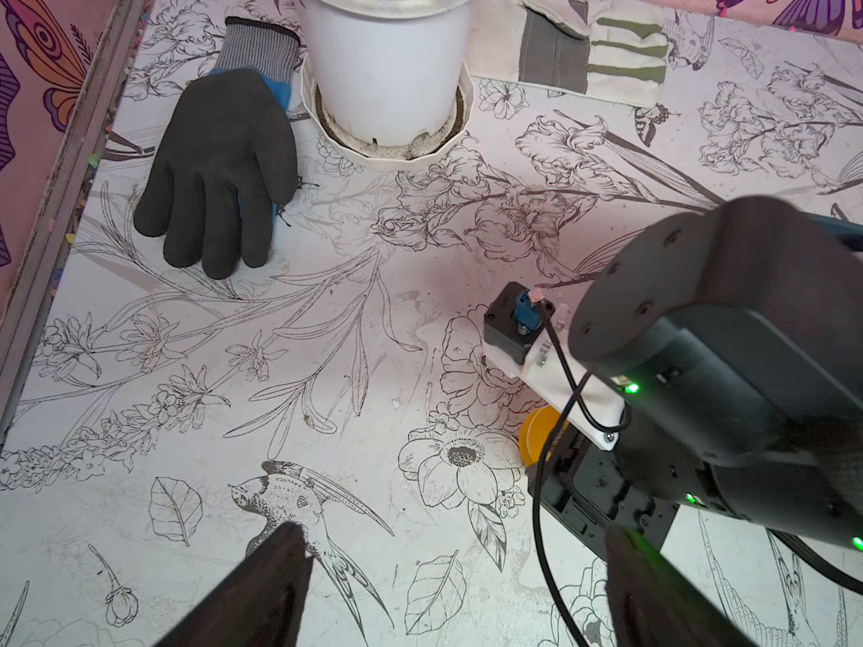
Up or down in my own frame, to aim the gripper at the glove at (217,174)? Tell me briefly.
It's up.
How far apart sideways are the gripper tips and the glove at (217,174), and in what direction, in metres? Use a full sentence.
Taken left-right from the claw, the glove at (217,174) is located 0.201 m left.
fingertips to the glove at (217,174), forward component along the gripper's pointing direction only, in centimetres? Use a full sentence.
The axial distance from the jaws to the glove at (217,174) is 27.5 cm.
